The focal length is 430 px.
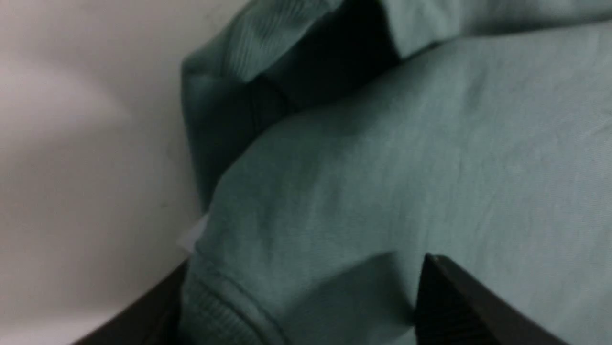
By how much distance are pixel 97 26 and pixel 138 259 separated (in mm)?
58

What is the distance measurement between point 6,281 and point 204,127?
0.059m

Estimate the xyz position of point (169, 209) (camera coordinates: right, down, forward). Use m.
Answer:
(-0.037, 0.008, 0.116)

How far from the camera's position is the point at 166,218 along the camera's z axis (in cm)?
11.6

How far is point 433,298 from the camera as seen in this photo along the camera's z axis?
0.106m

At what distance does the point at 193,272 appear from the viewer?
0.097 metres

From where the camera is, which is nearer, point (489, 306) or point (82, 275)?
point (489, 306)

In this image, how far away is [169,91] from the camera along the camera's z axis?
0.111 m

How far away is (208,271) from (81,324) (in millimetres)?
44

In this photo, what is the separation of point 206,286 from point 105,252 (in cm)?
3.5

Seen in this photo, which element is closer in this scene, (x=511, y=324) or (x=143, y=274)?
(x=511, y=324)

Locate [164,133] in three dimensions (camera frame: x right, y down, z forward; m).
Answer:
(-0.037, -0.012, 0.112)

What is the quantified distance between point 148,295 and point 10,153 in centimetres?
4.5

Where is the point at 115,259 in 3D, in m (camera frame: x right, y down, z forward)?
(-0.049, 0.021, 0.111)

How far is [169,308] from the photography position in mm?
87

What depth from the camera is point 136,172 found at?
11.0 cm

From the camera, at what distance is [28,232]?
100 millimetres

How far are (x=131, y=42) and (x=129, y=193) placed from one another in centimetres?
3.7

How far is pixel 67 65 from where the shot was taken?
0.098m

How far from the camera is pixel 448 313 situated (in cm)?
9.7

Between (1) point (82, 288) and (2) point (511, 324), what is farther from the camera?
(1) point (82, 288)
